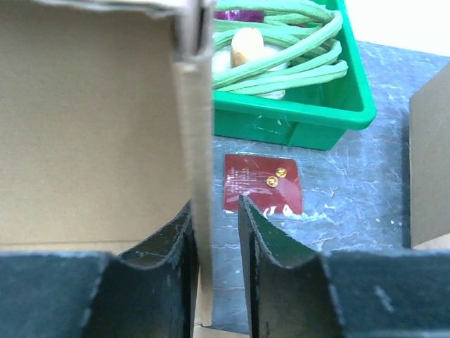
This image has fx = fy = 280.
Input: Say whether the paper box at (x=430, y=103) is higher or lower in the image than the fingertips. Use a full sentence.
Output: In the image, the paper box at (x=430, y=103) appears higher than the fingertips.
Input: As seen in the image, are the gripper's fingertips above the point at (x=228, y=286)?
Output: Yes.
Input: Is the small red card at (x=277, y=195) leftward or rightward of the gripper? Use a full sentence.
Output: To grasp the small red card at (x=277, y=195), the jaws have to slide right.
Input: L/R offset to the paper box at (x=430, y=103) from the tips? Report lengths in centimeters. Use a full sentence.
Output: The left/right displacement of the paper box at (x=430, y=103) relative to the tool tip is 20.3 centimeters to the right.
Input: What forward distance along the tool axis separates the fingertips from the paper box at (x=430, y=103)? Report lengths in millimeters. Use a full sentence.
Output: Only counting the approach direction, the paper box at (x=430, y=103) is forward of the fingertip plane by 131 millimeters.
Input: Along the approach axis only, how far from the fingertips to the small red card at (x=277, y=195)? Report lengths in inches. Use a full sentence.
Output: Looking down the gripper's axis, the fingertips are behind the small red card at (x=277, y=195) by 2.3 inches.
